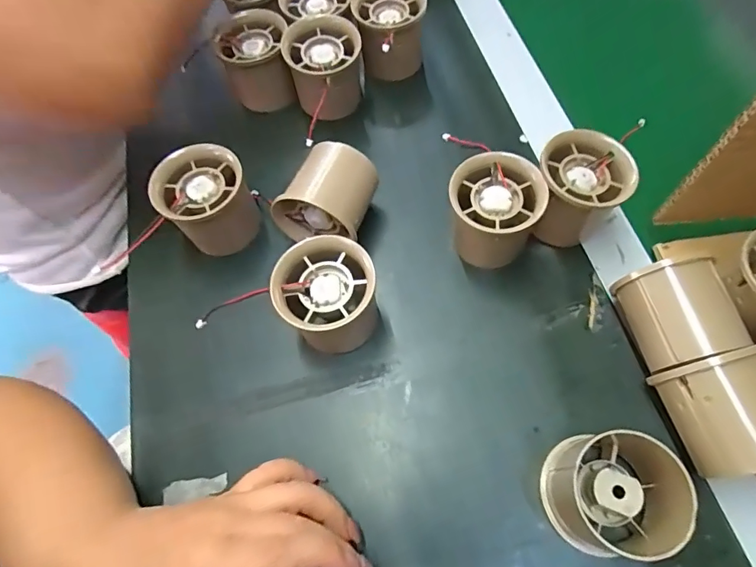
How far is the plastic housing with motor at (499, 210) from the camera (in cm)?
28.8
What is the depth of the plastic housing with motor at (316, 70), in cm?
34.7
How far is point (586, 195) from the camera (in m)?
0.265
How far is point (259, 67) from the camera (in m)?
0.336
